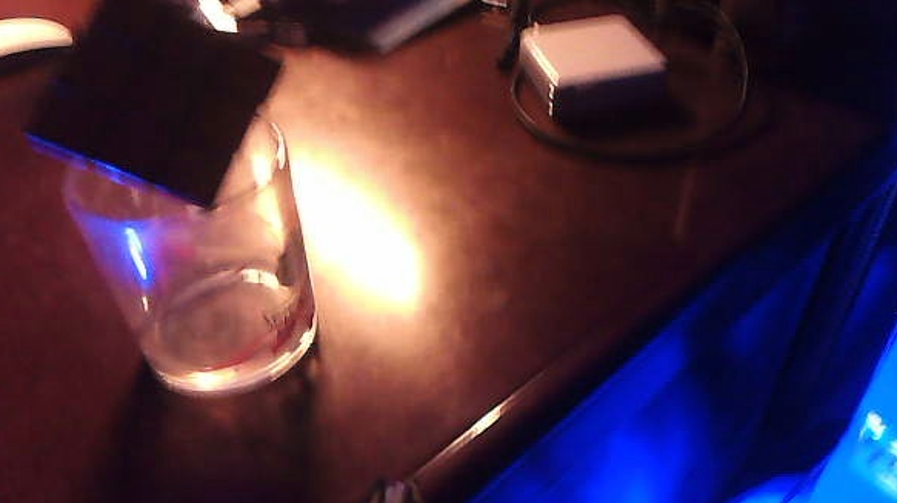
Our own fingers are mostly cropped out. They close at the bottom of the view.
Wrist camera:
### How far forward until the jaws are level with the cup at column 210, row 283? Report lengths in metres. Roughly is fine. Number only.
0.14

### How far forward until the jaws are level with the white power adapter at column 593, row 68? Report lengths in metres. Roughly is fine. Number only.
0.37

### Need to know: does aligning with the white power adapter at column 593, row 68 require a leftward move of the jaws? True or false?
false

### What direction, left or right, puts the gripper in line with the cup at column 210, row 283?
left

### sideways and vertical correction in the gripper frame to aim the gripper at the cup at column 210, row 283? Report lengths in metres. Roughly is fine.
left 0.08, down 0.07

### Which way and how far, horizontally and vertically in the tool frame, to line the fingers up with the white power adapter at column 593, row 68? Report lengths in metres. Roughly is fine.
right 0.09, down 0.07

